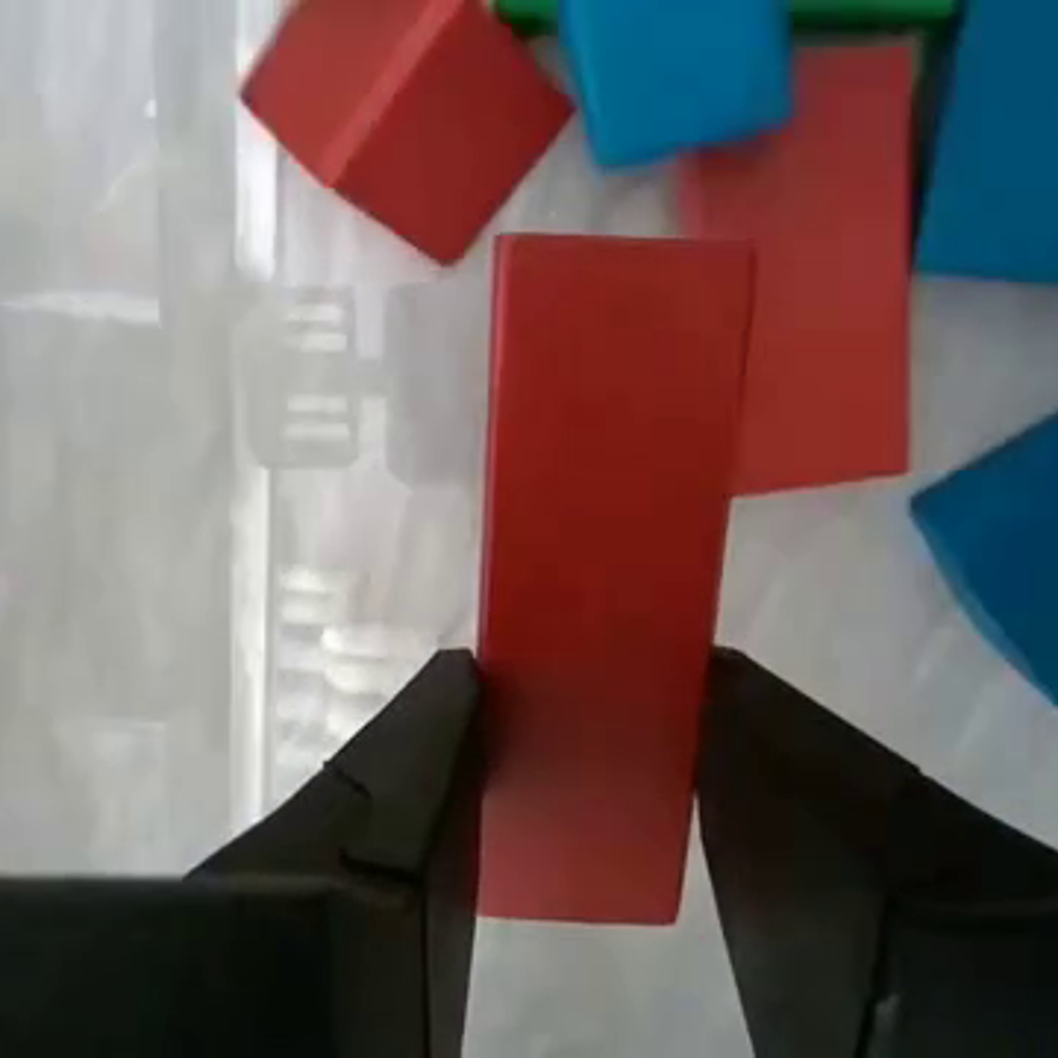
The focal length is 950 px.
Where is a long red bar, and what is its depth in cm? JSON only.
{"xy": [609, 559], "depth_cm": 9.4}
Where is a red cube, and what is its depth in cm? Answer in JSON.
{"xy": [404, 110], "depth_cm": 12.7}
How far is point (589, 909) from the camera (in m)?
0.10
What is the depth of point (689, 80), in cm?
11.3
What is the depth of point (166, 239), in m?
0.15
